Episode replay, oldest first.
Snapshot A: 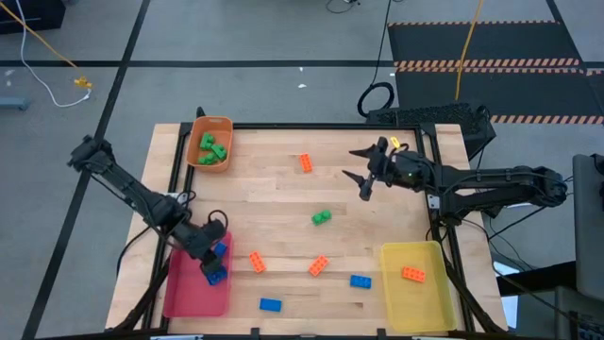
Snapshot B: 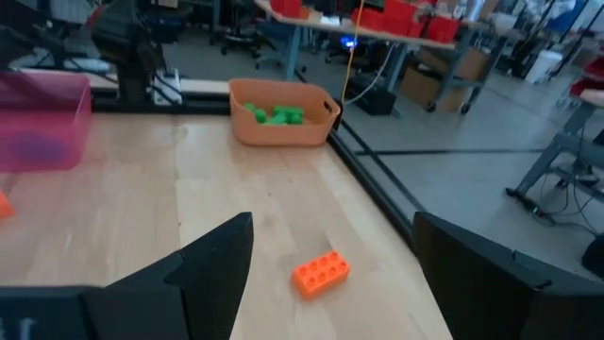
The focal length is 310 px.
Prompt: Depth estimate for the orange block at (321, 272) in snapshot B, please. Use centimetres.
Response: 33.8 cm

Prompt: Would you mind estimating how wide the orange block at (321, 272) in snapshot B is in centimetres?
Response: 3.6 cm

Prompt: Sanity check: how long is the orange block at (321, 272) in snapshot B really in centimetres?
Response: 6.6 cm

